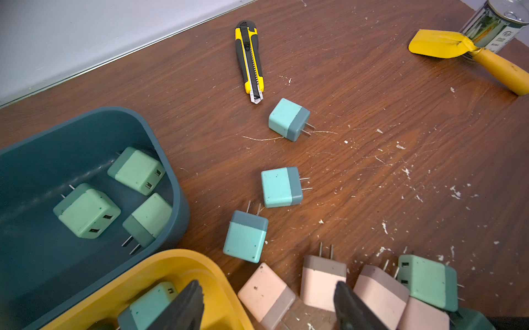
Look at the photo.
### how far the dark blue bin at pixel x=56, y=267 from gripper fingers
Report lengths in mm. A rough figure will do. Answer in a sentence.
The dark blue bin at pixel x=56, y=267 sits 262 millimetres from the gripper's fingertips.

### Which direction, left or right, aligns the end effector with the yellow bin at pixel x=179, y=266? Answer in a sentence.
To center on the yellow bin at pixel x=179, y=266, the arm must translate left.

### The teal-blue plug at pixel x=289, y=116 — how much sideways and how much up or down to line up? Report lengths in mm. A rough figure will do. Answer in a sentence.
Aligning the claw with the teal-blue plug at pixel x=289, y=116 in the gripper's frame takes 34 millimetres right and 46 millimetres up.

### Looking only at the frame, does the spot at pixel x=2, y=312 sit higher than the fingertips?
No.

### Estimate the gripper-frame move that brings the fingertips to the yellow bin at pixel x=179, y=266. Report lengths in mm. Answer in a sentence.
The TCP reaches the yellow bin at pixel x=179, y=266 after a tool-frame translation of 83 millimetres left, 63 millimetres down and 62 millimetres forward.

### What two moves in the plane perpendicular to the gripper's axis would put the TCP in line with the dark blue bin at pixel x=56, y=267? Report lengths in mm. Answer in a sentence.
The in-plane displacement from the gripper axis to the dark blue bin at pixel x=56, y=267 amounts to 234 millimetres left and 86 millimetres down.

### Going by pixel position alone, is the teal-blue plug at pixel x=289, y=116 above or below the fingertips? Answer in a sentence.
The teal-blue plug at pixel x=289, y=116 appears above the fingertips in the 2D image.

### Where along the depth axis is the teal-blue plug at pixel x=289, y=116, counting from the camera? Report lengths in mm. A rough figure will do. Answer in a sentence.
The estimated depth of the teal-blue plug at pixel x=289, y=116 from the camera is 253 millimetres.

